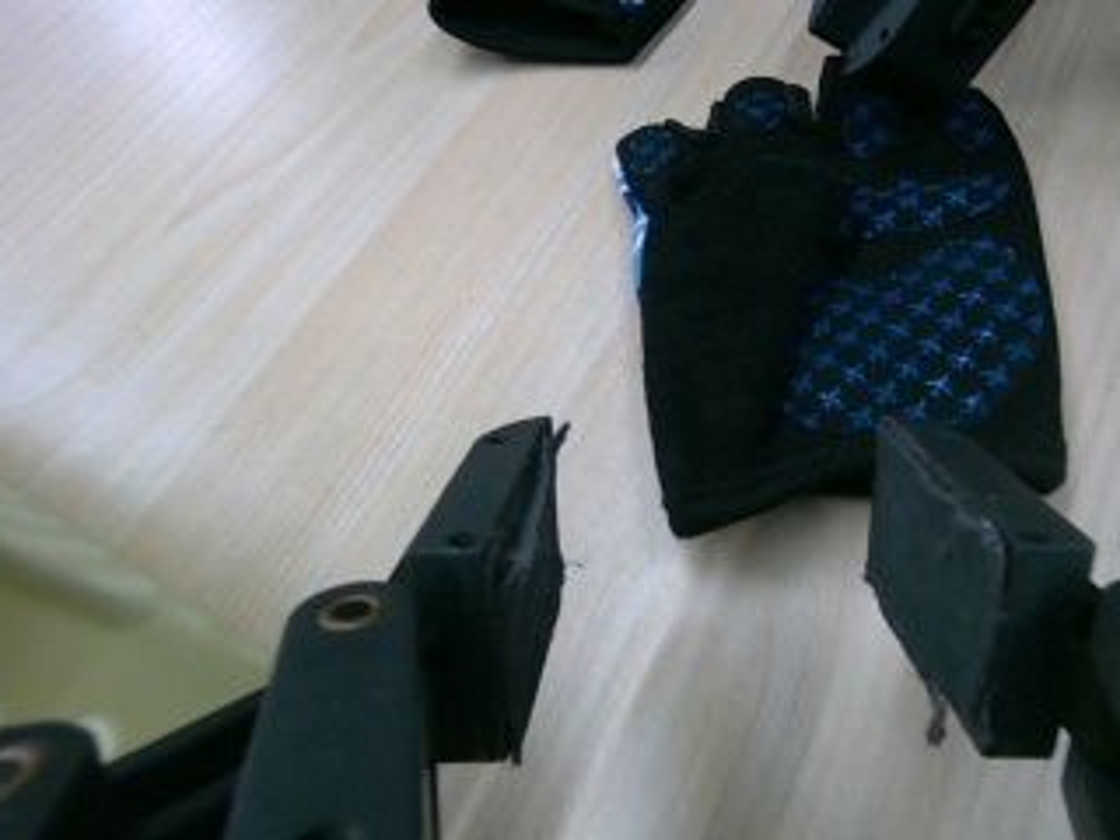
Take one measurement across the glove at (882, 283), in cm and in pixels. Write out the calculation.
Real span ≈ 8.1 cm
Edge pixels: (643, 314), (1042, 263)
Span in the image = √((1042 - 643)² + (314 - 263)²) = 402 px
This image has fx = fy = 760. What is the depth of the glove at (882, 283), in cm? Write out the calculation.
Depth = focal length × real span / span in the image = 760 × 8.1 / 402 = 15.3 cm
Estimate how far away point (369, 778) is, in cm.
5.0
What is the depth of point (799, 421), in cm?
14.2
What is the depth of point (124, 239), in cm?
22.5
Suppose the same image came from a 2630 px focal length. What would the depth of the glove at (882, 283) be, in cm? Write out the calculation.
Depth = focal length × real span / span in the image = 2630 × 8.1 / 402 = 53.0 cm
